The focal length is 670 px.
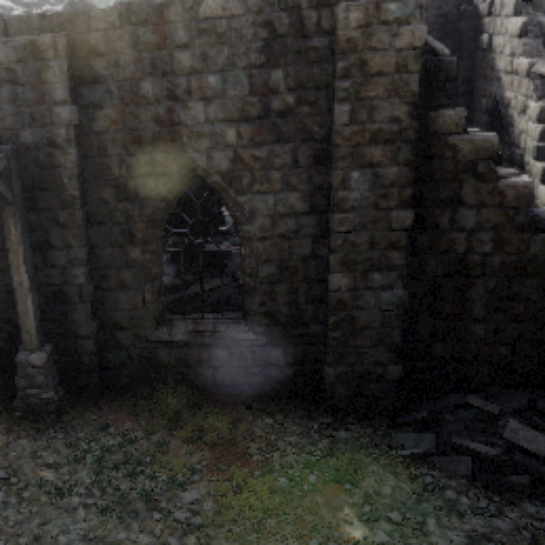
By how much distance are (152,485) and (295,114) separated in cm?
628

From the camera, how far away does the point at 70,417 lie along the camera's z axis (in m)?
11.8

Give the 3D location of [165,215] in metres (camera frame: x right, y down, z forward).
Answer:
(-1.97, -1.04, 11.98)

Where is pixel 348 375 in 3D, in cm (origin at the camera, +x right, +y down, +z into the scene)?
(130, 184, 1246)

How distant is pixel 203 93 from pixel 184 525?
6662 millimetres

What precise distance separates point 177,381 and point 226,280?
4.27 m

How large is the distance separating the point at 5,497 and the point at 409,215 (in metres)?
7.68

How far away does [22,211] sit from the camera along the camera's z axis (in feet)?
35.1

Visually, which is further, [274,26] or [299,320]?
[299,320]

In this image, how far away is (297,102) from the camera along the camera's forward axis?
11.0 meters

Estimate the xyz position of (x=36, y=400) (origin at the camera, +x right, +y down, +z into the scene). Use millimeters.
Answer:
(-4156, 2241, 11471)

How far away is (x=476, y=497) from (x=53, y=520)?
626 centimetres

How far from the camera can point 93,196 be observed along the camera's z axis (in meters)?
11.7

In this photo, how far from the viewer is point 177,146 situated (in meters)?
11.3

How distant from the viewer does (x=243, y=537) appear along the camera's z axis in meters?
9.38

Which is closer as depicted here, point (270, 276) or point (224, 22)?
point (224, 22)

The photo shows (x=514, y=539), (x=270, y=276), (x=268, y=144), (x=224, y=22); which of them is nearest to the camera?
(x=514, y=539)

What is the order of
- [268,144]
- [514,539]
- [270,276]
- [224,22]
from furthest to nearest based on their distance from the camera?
[270,276] > [268,144] > [224,22] > [514,539]

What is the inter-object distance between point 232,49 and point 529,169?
336 inches

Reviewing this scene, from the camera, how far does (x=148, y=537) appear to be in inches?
362

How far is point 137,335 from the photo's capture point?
41.4 feet

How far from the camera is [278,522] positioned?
381 inches

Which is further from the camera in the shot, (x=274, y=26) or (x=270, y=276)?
(x=270, y=276)
